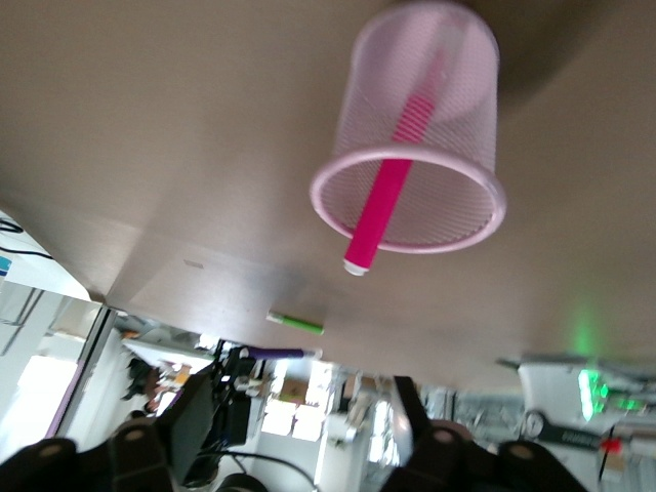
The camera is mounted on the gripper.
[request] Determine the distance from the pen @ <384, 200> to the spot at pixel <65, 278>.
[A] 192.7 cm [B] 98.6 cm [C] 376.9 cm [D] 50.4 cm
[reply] [B] 98.6 cm
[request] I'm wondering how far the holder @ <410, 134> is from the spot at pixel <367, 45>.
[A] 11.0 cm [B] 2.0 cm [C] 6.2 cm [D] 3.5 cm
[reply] [C] 6.2 cm
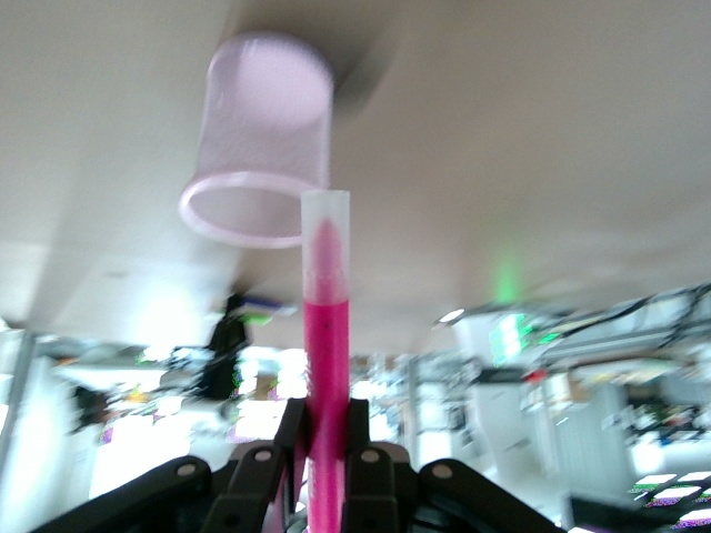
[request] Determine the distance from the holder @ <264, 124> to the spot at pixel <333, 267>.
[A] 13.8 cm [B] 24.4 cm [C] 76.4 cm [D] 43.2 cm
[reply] [A] 13.8 cm
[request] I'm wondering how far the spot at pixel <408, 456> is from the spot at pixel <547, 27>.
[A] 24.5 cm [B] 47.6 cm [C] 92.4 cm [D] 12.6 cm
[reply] [A] 24.5 cm
